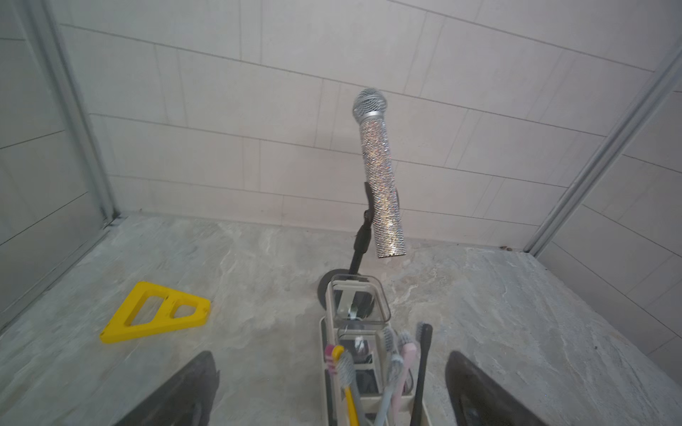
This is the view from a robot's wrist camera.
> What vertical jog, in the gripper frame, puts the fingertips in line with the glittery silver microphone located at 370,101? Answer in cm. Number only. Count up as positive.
8.1
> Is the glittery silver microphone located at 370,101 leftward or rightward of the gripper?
right
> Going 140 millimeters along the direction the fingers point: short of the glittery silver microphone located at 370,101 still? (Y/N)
Y
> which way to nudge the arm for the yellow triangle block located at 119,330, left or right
left
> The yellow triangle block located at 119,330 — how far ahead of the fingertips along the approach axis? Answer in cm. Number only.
16.3
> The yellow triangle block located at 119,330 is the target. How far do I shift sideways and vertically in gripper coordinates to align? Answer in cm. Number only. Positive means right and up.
-28.5, -17.7
